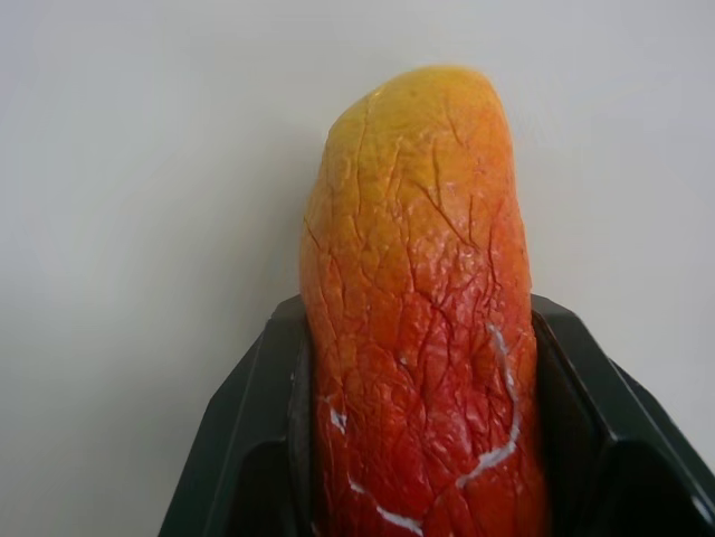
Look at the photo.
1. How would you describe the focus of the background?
Smooth and blurry
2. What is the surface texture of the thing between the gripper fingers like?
Wrinkled and creased
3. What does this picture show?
A wrinkled, mango-like object fading from yellow-orange to red sits between two dark gripper fingers against a plain pale background.
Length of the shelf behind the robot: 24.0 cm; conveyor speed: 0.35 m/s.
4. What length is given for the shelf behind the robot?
24.0 cm
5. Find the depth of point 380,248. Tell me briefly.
About 0.067 meters.
